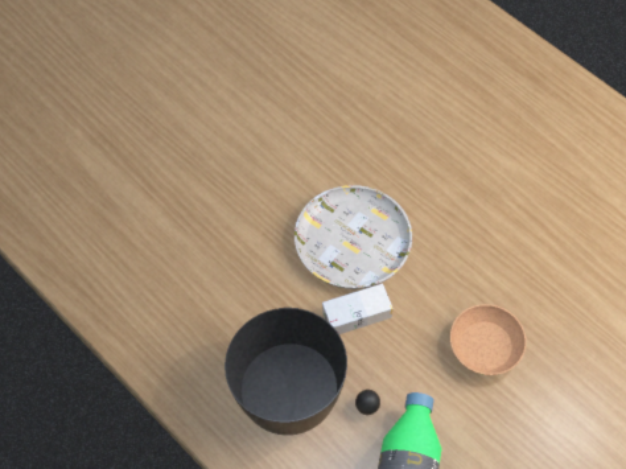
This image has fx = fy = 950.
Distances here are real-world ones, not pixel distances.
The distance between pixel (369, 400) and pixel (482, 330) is 16.3 centimeters.
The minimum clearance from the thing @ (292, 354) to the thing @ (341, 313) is 1.9 centimeters.
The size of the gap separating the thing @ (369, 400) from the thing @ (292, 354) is 1.9 centimeters.
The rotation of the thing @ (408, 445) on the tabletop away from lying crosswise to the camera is 78°.
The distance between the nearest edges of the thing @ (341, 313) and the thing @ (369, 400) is 7.8 centimeters.
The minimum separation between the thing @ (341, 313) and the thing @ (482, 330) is 7.0 centimeters.
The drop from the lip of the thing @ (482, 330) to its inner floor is 1.8 centimeters.
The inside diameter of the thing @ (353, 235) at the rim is 13.6 centimeters.
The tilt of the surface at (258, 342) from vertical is 10°.
